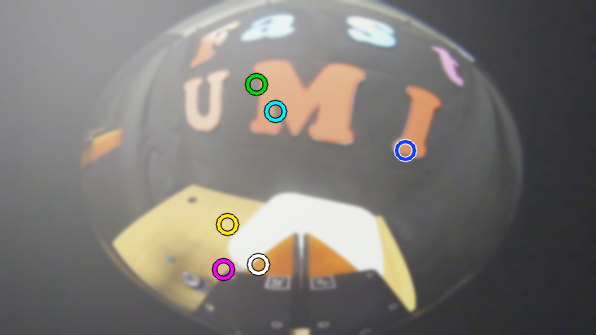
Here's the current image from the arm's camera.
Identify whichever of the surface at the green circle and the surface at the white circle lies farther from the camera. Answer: the surface at the green circle
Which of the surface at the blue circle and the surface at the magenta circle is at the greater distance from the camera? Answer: the surface at the blue circle
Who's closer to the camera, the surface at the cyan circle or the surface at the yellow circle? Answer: the surface at the cyan circle
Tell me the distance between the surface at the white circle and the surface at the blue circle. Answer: 0.550 meters
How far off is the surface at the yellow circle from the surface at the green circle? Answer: 0.573 meters
